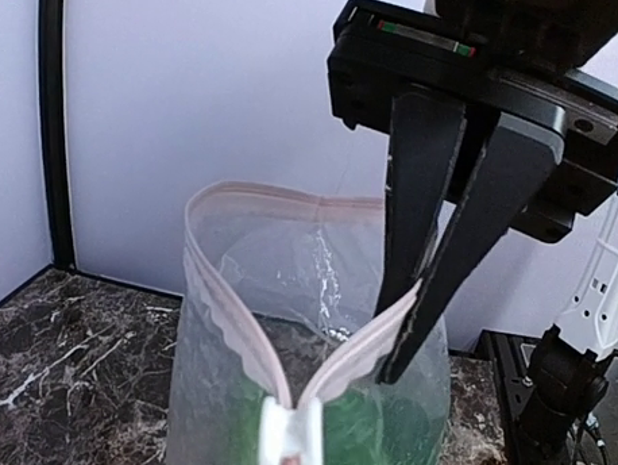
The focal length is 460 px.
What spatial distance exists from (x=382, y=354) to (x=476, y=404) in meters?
0.483

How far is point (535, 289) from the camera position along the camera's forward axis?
64.7cm

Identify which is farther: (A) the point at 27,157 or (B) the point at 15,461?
(A) the point at 27,157

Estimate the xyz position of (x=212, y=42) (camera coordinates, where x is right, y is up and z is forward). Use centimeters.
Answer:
(-13.0, 26.3, 59.5)

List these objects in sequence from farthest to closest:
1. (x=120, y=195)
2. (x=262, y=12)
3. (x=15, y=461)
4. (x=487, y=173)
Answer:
(x=120, y=195)
(x=262, y=12)
(x=15, y=461)
(x=487, y=173)

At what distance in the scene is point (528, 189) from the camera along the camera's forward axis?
0.111 m

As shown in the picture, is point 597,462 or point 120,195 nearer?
point 597,462

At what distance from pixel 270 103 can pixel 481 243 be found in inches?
21.20

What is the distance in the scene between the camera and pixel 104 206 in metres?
0.713

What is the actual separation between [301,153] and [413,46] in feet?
1.684

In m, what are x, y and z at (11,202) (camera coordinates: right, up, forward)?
(-0.455, 0.050, 0.609)

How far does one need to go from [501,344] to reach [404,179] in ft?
2.028

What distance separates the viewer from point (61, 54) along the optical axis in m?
0.622

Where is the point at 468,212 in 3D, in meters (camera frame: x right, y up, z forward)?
(0.041, 0.005, 0.115)

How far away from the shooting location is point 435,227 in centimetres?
12.1

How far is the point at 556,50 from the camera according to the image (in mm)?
87

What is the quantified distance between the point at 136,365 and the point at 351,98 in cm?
48.1

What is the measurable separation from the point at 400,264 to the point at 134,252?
27.27 inches

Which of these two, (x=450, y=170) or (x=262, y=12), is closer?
(x=450, y=170)

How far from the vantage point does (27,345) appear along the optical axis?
51.0cm

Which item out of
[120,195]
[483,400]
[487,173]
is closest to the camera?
[487,173]

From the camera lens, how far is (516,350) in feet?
2.081

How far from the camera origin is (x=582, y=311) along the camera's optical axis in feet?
1.295
